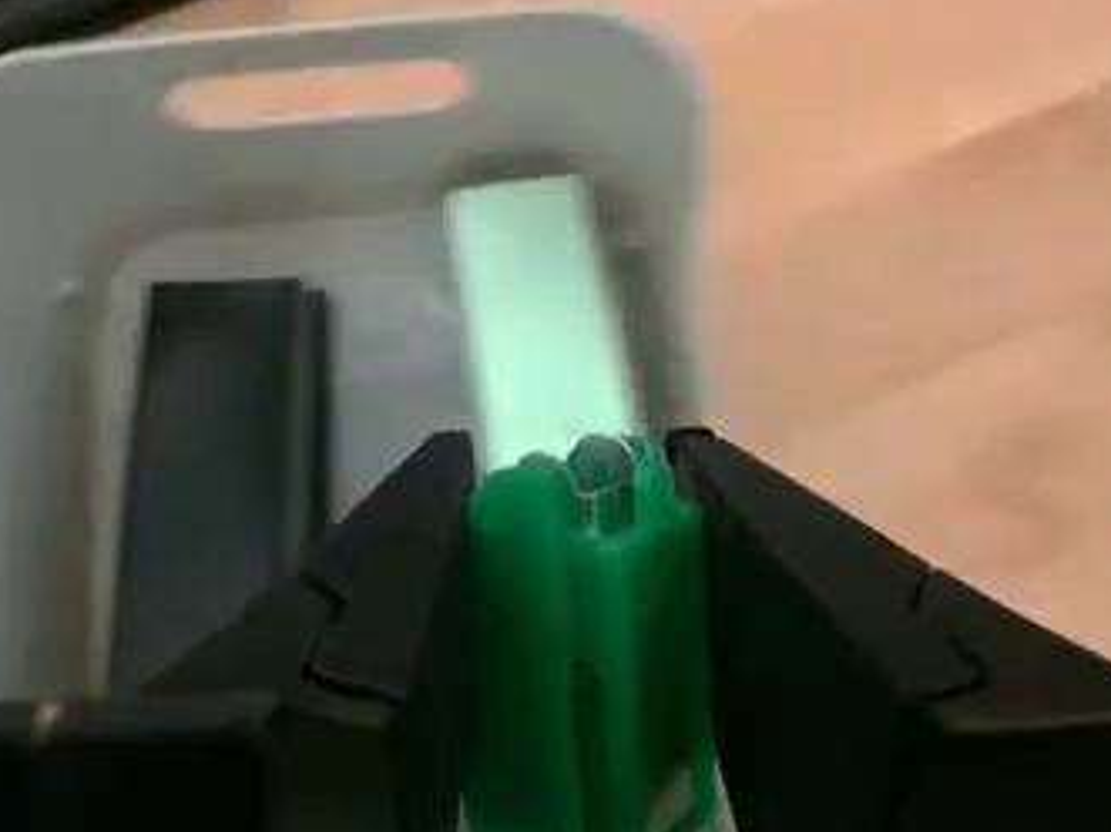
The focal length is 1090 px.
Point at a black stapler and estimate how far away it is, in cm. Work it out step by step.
Pixel: (219, 454)
Edges: (125, 479), (315, 495)
Size in pixels = sqrt((315 - 125)**2 + (495 - 479)**2) = 191 px
True size ~ 3.4 cm
Distance from the camera = focal length * true size / size in pixels = 1090 * 3.4 / 191 = 19.4 cm
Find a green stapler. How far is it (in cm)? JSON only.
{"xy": [568, 642], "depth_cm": 8.2}
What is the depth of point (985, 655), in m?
0.063
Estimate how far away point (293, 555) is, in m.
0.185
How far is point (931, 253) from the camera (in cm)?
25.3
